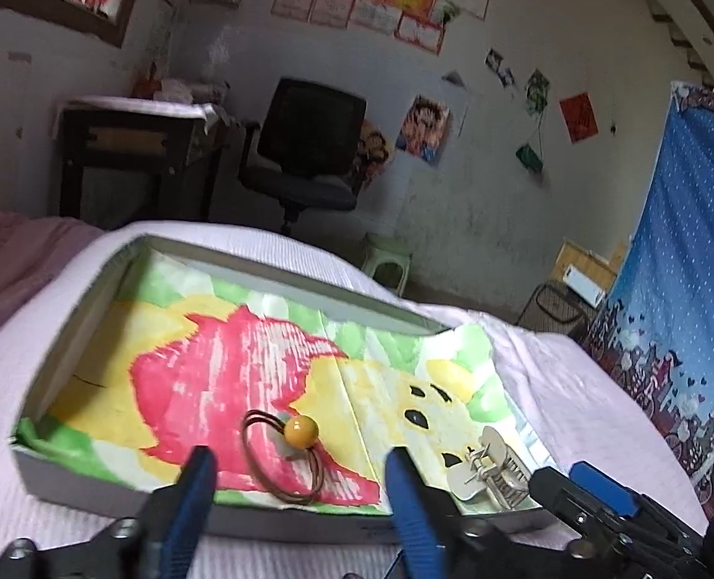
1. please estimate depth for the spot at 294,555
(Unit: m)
0.140 m
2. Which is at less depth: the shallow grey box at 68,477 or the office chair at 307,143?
the shallow grey box
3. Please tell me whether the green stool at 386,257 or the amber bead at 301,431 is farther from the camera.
the green stool
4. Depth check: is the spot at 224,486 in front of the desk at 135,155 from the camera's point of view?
yep
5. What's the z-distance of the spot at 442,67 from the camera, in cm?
194.8 cm
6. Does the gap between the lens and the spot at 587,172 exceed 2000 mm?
yep
